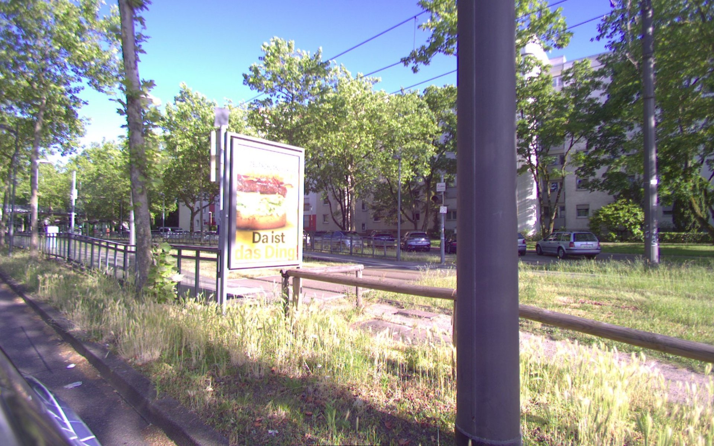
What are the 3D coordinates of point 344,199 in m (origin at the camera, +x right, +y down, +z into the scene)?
(-0.91, -2.65, 45.32)

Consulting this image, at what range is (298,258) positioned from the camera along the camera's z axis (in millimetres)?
6217

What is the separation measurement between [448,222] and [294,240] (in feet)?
139

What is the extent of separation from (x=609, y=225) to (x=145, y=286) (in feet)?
120

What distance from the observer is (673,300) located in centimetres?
632

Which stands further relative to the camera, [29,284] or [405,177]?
[405,177]

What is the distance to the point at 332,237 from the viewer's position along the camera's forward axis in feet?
64.0

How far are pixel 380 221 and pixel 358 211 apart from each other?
11.3ft

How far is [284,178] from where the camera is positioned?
602 centimetres

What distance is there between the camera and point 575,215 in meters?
38.2

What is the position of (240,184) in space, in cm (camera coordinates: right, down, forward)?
(-163, -53, 547)

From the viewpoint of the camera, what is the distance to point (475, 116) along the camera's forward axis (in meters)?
2.02

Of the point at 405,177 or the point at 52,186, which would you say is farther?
the point at 52,186

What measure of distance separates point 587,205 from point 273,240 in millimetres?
40654

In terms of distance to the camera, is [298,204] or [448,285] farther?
[448,285]

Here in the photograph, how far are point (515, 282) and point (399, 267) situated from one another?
16.5 ft

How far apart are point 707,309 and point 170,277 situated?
8.21 metres

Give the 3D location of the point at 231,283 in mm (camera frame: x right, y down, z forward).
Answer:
(-3117, 1565, 9645)

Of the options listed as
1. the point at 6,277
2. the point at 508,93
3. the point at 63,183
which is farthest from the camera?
the point at 63,183

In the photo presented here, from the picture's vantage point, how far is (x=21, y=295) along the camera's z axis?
783 centimetres

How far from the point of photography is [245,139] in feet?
18.3

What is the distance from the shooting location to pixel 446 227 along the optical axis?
153 feet

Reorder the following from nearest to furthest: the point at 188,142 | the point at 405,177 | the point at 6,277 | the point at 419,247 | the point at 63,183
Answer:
the point at 6,277 → the point at 419,247 → the point at 188,142 → the point at 405,177 → the point at 63,183
